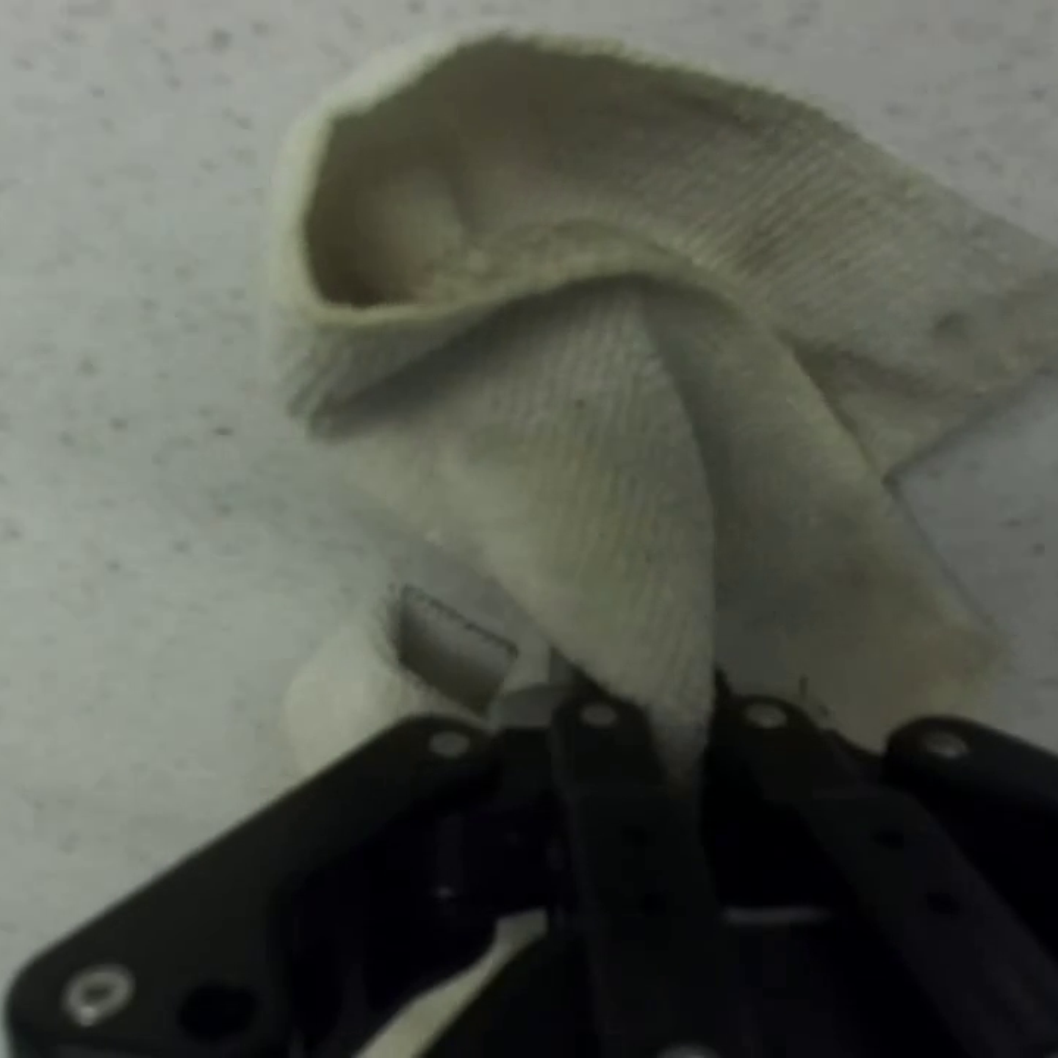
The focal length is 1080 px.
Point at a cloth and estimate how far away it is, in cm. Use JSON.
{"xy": [648, 313], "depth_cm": 14.4}
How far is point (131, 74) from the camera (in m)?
0.143
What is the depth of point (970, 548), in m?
0.177
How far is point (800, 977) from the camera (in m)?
0.089
